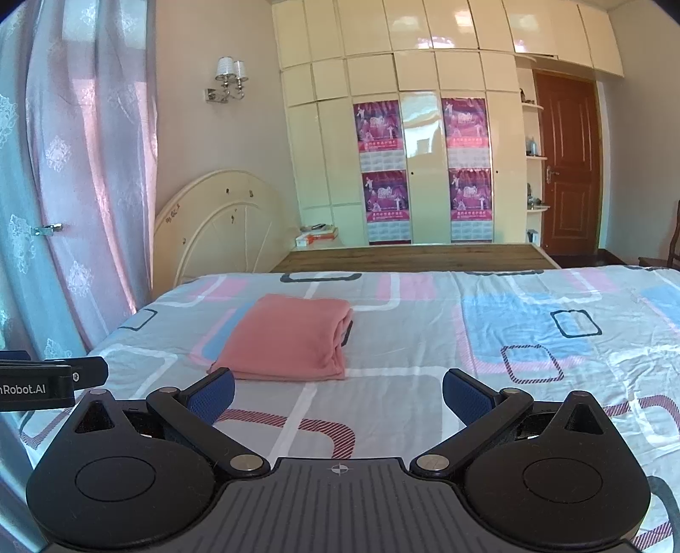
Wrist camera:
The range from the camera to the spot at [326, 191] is 2.745m.
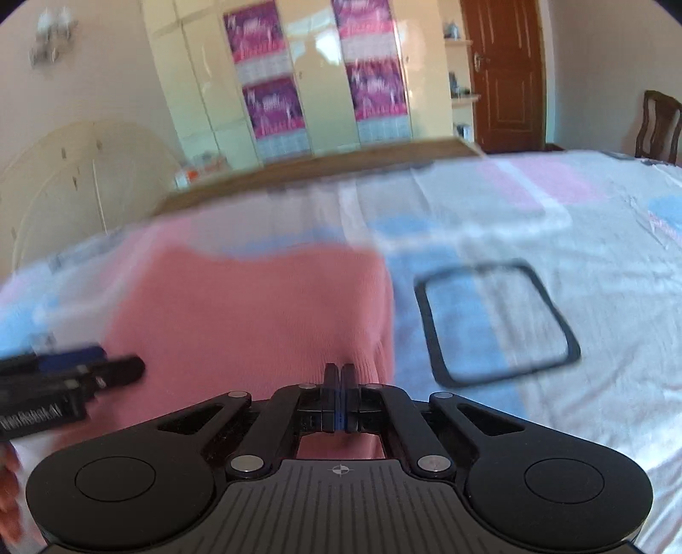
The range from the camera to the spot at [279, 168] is 1.723m.
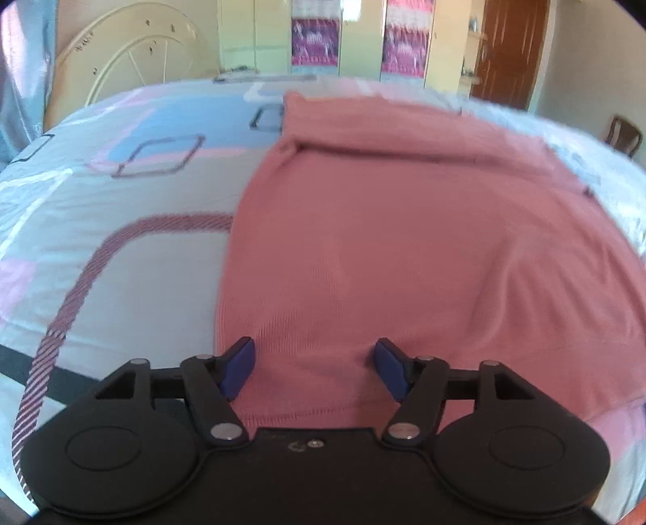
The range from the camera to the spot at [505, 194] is 0.255m.
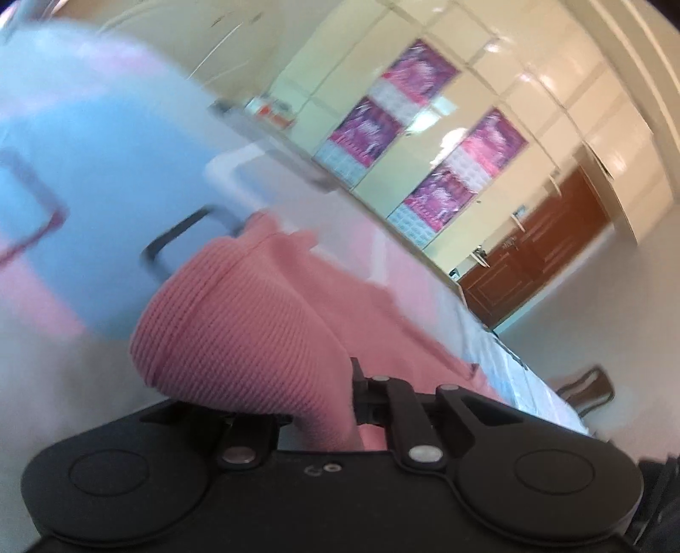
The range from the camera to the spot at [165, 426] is 0.065m.
